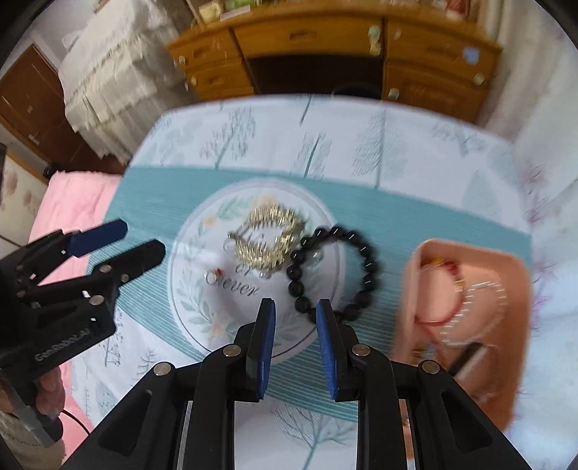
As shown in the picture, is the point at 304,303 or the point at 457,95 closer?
the point at 304,303

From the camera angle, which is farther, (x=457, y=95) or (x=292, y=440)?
(x=457, y=95)

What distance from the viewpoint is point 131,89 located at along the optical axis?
0.769 metres

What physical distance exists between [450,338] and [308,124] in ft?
1.035

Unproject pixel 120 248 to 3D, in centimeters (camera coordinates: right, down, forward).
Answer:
(-27.8, 1.7, 30.7)

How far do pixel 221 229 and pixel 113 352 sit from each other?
0.864ft

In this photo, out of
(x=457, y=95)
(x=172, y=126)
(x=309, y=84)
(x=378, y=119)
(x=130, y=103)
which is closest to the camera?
(x=378, y=119)

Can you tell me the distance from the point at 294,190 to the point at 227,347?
8.25 inches

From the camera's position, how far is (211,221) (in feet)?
0.902

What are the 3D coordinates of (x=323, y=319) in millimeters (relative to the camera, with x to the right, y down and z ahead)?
(16, 38, 99)

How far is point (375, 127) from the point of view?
275 millimetres

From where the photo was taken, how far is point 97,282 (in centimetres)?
8.5

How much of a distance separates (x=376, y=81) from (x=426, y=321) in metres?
0.763

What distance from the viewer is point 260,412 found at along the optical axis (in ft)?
0.589

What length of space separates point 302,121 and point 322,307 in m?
0.281

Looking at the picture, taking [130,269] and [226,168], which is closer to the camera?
[130,269]

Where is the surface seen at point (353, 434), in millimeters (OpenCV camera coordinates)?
(61, 189, 152)

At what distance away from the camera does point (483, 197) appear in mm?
205

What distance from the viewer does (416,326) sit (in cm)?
17.7

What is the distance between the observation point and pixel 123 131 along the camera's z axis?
1.118 meters

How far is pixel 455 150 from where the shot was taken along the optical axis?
236mm

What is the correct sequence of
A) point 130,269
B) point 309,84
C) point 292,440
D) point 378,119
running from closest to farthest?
point 130,269
point 292,440
point 378,119
point 309,84

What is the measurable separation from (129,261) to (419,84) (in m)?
0.835
